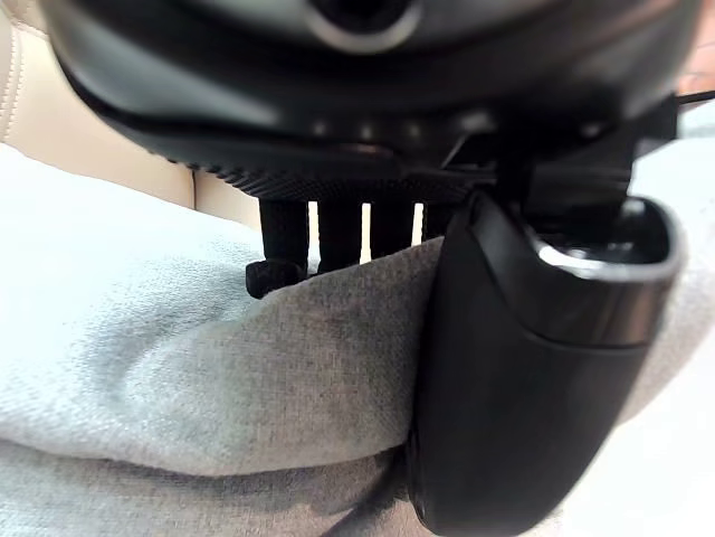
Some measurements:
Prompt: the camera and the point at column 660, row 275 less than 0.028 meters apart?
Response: Nope

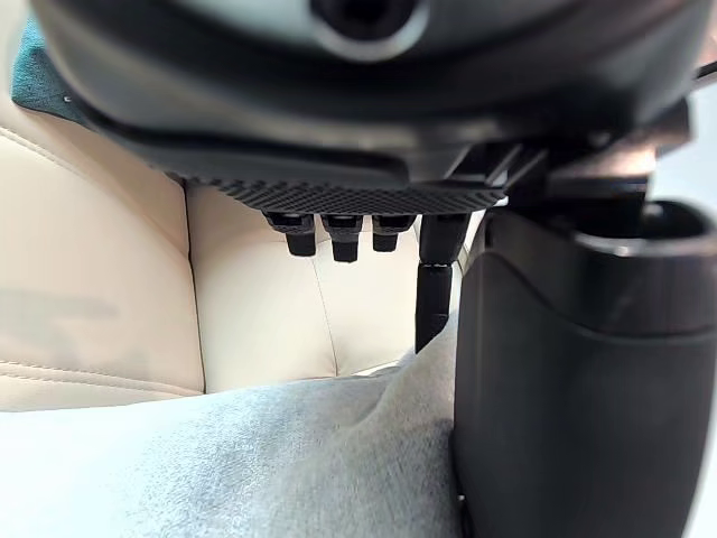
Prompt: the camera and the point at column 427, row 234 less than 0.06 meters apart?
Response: Nope

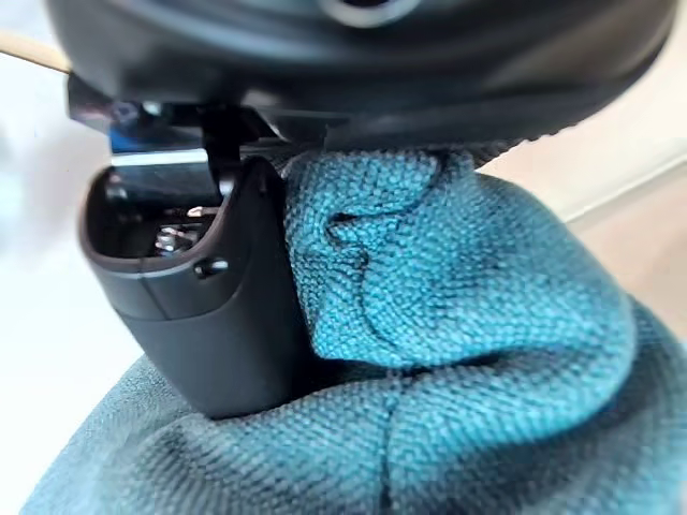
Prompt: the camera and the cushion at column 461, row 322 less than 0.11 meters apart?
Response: Yep

